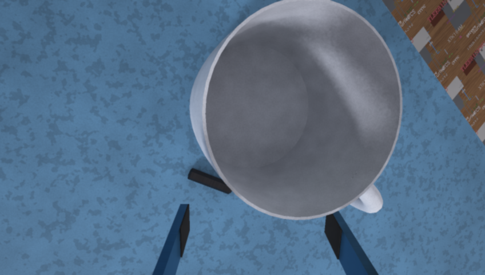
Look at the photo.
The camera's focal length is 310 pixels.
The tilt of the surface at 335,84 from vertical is 4°.
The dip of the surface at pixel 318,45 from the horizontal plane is 87°.
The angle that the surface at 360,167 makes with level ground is 89°.
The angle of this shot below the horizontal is 72°.
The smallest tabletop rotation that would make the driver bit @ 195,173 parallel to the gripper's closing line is 24°.
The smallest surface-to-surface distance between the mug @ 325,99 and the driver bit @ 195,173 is 0.01 meters.
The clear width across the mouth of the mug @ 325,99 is 0.09 meters.
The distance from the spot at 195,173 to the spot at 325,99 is 0.09 meters.
